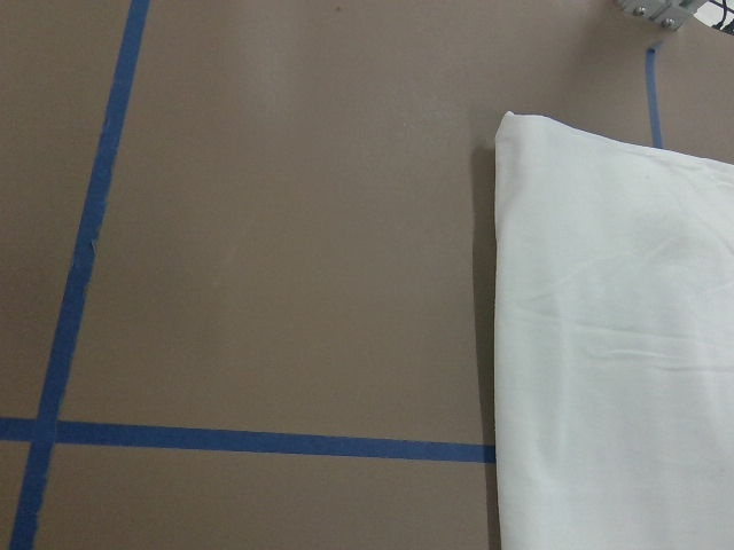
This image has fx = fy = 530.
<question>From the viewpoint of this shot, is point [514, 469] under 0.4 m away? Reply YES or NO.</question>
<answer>YES.</answer>
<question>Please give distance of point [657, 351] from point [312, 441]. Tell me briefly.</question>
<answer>About 0.253 m, straight-line.</answer>
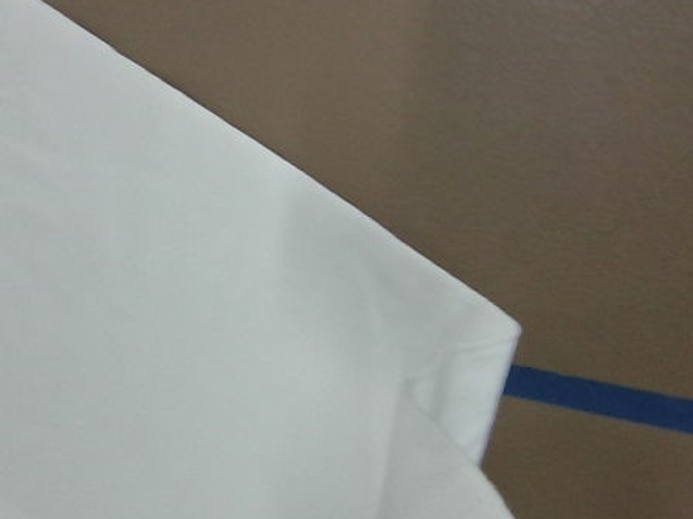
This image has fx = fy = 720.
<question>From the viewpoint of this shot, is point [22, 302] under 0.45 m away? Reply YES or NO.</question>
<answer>YES.</answer>
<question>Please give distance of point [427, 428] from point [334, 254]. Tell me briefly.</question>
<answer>About 0.062 m, straight-line.</answer>
